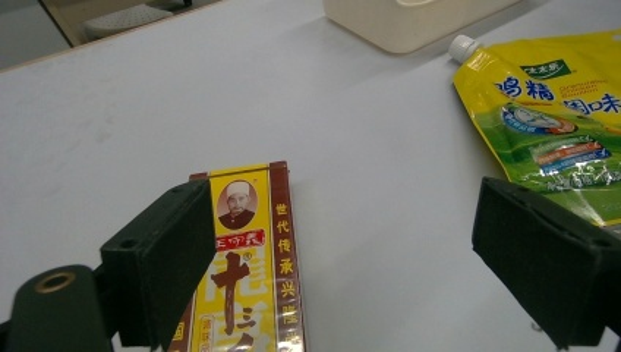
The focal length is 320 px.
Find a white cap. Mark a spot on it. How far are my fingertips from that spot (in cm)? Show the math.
Where the fingertips would meet: pixel (338, 197), depth ≈ 11.4 cm
White cap: pixel (462, 47), depth ≈ 26.9 cm
Forward = object depth - fingertip depth = 26.9 - 11.4 = 15.5 cm
Right of the fingertips ≈ 11.9 cm
Down from the fingertips ≈ -11.7 cm
Total distance = √(forward² + right² + down²) = √(15.5² + 11.9² + (-11.7)²) = 22.8 cm
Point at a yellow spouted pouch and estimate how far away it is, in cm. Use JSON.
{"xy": [538, 85], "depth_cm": 24.3}
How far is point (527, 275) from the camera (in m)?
0.073
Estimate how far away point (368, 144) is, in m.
0.227
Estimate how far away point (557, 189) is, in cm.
16.3
